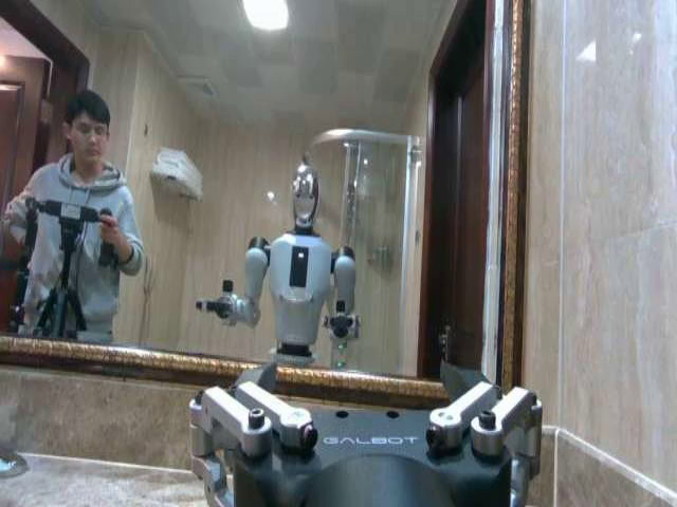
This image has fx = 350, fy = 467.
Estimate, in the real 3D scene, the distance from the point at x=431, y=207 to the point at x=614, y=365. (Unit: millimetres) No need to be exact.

That's roughly 777mm.

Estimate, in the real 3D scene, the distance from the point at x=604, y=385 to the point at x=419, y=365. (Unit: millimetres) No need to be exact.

That's roughly 706mm.

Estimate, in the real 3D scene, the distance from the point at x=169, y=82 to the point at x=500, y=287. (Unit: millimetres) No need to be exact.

That's roughly 1660mm.

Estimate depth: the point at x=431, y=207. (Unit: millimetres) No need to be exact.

About 1302mm.

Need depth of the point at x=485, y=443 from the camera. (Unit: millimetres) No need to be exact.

120mm from the camera.

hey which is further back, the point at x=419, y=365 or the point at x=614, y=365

I'd go with the point at x=419, y=365.

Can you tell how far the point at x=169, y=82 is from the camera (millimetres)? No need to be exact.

Roughly 1687mm from the viewpoint.

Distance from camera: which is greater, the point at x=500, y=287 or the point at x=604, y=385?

The point at x=500, y=287, it's more distant.

